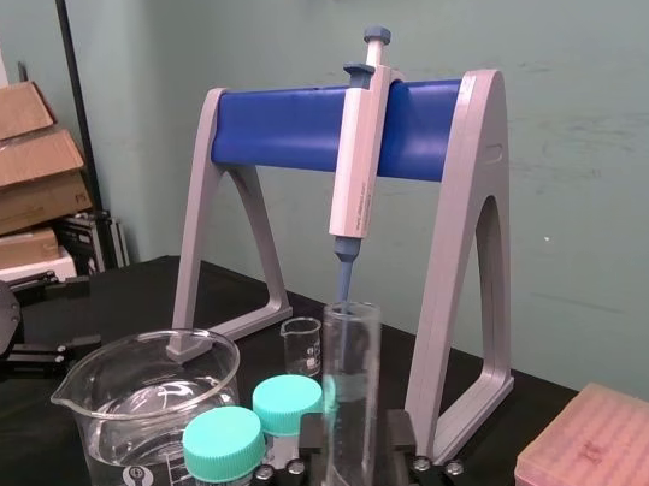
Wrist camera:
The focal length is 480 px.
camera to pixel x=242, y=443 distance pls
18.1 cm.

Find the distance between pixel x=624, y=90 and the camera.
58.1 cm, roughly.

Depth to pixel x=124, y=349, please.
Depth: 29.0 cm.

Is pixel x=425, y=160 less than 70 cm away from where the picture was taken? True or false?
true

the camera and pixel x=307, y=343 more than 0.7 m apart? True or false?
false

